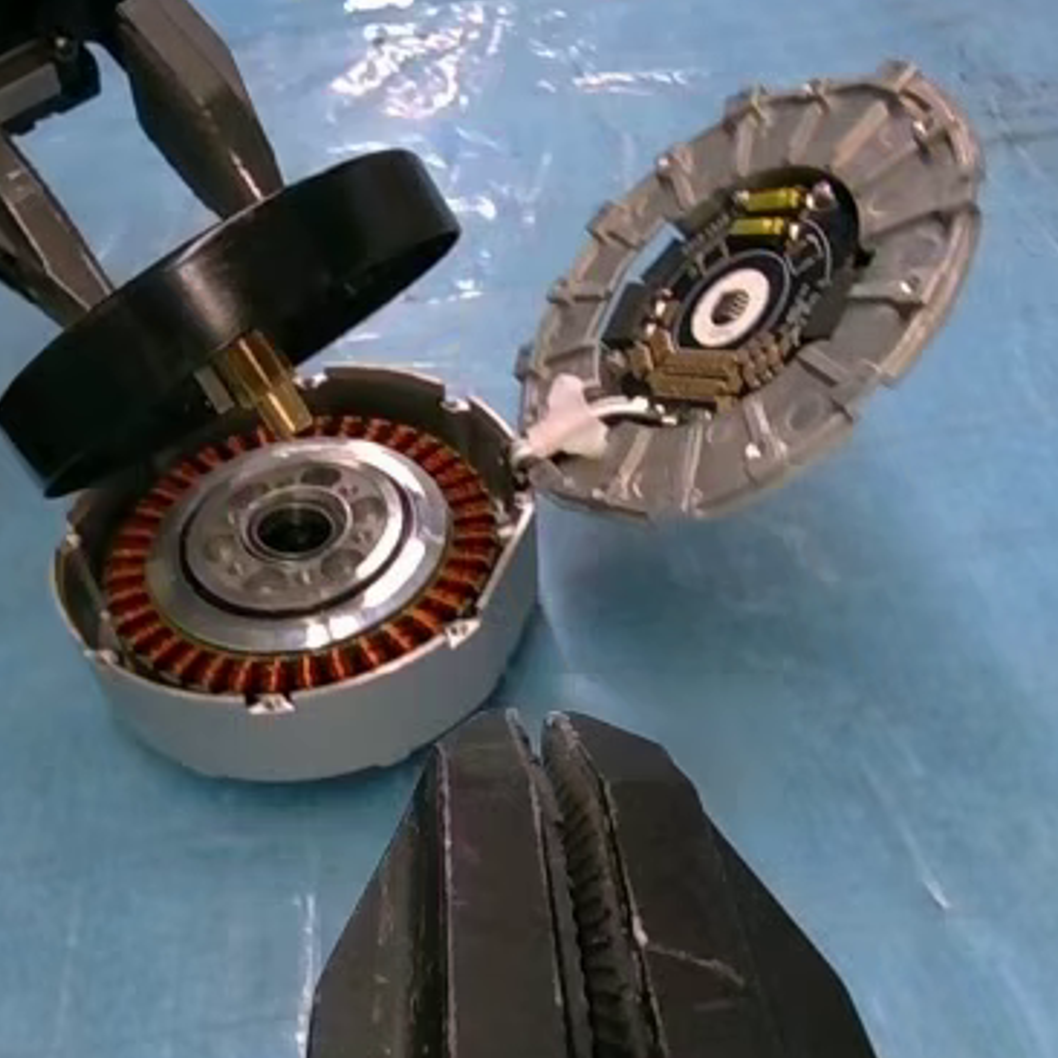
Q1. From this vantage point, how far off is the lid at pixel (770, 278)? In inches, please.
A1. It's roughly 7.6in from the lens.

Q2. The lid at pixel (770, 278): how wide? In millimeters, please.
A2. About 88mm, judging by the image.

